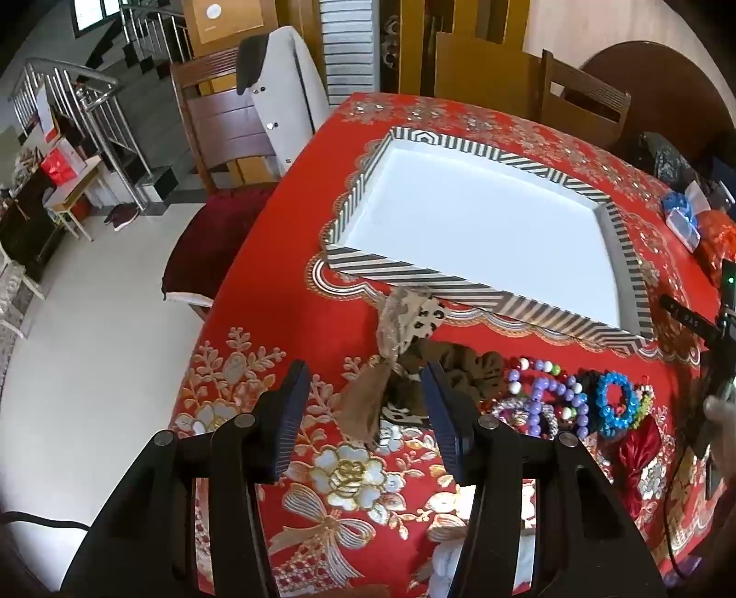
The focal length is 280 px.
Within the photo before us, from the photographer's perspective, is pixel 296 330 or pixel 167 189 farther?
pixel 167 189

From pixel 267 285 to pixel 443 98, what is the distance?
3.082 feet

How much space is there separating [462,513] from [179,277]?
0.786m

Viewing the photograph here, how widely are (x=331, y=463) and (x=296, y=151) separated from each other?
31.75 inches

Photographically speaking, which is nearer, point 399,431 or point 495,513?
point 495,513

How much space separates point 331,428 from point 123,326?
1486mm

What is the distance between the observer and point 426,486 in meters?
0.161

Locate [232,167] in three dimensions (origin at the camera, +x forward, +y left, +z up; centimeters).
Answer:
(113.7, 63.3, 63.7)

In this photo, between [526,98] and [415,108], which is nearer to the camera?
[415,108]

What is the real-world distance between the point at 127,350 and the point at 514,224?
1.523m

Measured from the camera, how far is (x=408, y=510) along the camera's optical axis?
0.500 feet

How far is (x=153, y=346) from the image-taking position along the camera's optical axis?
3.297 feet

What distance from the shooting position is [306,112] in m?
0.657

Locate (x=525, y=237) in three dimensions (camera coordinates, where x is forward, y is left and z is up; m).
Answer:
(0.265, -0.172, 0.069)

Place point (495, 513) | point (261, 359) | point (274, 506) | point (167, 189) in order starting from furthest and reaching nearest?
point (167, 189) > point (261, 359) > point (274, 506) > point (495, 513)

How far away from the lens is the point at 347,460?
0.565 ft

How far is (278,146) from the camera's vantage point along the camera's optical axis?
28.49 inches

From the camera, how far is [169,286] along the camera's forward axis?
0.634 m

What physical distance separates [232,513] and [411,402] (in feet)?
0.476

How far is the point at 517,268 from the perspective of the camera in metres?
0.245

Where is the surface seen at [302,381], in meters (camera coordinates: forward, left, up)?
(0.106, 0.024, -0.031)

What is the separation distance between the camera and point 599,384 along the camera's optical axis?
173 mm

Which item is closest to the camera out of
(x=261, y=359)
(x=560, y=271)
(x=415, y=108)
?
(x=261, y=359)
